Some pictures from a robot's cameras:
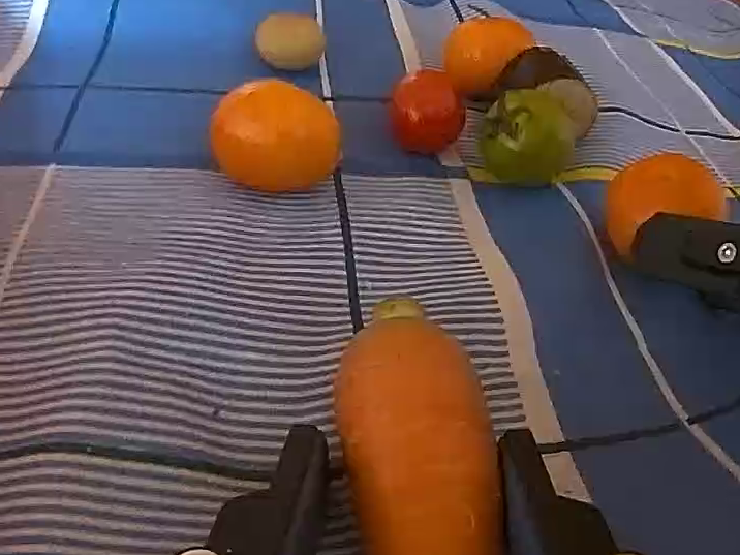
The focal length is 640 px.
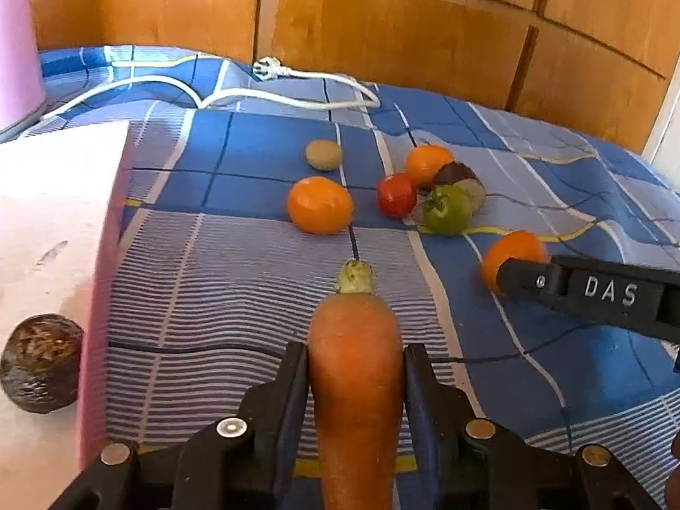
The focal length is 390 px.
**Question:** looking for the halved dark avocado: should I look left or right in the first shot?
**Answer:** right

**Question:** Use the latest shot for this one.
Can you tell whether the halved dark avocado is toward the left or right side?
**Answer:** left

